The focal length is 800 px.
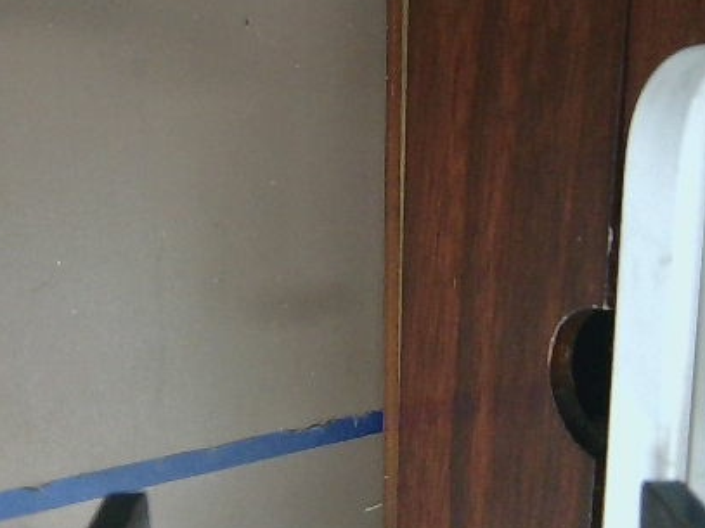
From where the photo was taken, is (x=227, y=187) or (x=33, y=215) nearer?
(x=33, y=215)

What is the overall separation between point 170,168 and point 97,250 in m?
0.035

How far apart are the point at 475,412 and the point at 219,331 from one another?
3.59 inches

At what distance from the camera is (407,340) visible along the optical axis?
293 millimetres

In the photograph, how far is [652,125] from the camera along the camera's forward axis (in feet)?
0.484

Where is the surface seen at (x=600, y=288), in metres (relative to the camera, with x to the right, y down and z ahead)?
(0.063, 0.006, 0.205)

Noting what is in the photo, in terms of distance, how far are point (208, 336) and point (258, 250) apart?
0.035 meters

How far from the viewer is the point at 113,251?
25.8 centimetres

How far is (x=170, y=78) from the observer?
9.96 inches

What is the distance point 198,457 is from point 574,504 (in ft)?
0.431

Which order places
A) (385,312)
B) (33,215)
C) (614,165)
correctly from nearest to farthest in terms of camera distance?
1. (614,165)
2. (33,215)
3. (385,312)

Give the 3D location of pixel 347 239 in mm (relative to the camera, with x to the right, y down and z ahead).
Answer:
(-2, -9, 296)

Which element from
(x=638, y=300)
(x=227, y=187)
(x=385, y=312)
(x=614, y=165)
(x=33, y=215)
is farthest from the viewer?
(x=385, y=312)

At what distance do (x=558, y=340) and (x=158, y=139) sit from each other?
0.452 feet

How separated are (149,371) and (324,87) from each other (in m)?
0.114

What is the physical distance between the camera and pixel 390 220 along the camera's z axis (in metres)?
0.295

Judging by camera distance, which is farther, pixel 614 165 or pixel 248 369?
pixel 248 369

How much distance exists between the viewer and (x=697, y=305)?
15.4 centimetres

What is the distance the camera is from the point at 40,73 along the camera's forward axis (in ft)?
0.772

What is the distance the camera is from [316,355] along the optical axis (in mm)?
301

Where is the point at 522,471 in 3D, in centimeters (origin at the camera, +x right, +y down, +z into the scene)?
(5.0, 6.1, 24.4)

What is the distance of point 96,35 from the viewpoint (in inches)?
9.44

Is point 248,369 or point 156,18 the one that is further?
point 248,369
